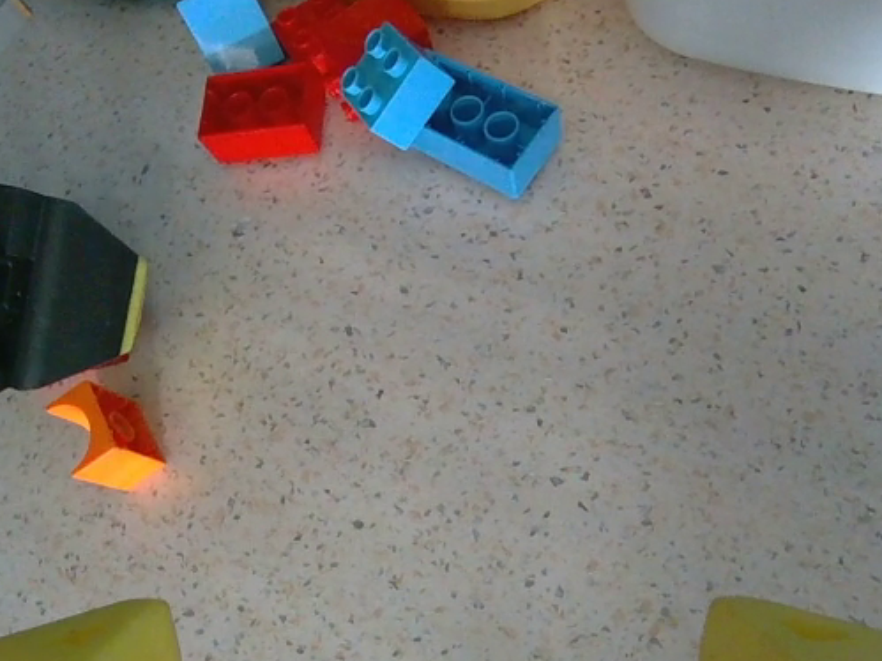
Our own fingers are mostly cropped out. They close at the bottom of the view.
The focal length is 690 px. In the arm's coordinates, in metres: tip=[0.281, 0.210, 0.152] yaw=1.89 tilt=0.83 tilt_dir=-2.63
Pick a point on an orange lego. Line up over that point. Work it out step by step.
Orange lego: at (105, 437)
Spot straight below the gripper: (529, 629)
Error right in the image ≈ -0.147 m
Error up in the image ≈ 0.068 m
Image right, in the arm's axes = (cos(yaw), sin(yaw)) = (cos(1.89), sin(1.89)) = (-0.314, 0.949)
Image up, in the arm's axes = (-sin(yaw), cos(yaw)) = (-0.949, -0.314)
Move = error right × image right + error up × image up = -0.147 × (-0.314, 0.949) + 0.068 × (-0.949, -0.314) = (-0.018, -0.161) m
Goal = tip + move = (0.281, 0.210) + (-0.018, -0.161) = (0.263, 0.049) m
Distance to move = √((-0.018)² + (-0.161)²) = 0.162 m
Lined up before moving (within 0.02 m)? 0.162 ≥ 0.02, so no
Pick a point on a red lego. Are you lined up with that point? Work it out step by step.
Red lego: at (264, 108)
Spot straight below the gripper: (529, 629)
Error right in the image ≈ -0.094 m
Error up in the image ≈ 0.204 m
Image right, in the arm's axes = (cos(yaw), sin(yaw)) = (cos(1.89), sin(1.89)) = (-0.314, 0.949)
Image up, in the arm's axes = (-sin(yaw), cos(yaw)) = (-0.949, -0.314)
Move = error right × image right + error up × image up = -0.094 × (-0.314, 0.949) + 0.204 × (-0.949, -0.314) = (-0.164, -0.153) m
Goal = tip + move = (0.281, 0.210) + (-0.164, -0.153) = (0.117, 0.057) m
Distance to move = √((-0.164)² + (-0.153)²) = 0.224 m
Lined up (within 0.02 m)? 0.224 ≥ 0.02, so no
